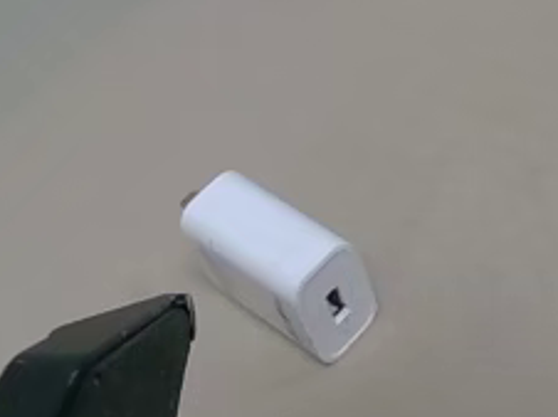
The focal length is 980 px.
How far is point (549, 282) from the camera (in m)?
0.267
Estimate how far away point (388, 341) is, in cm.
26.6
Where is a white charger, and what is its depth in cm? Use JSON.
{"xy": [277, 262], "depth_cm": 24.4}
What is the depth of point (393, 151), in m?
0.307
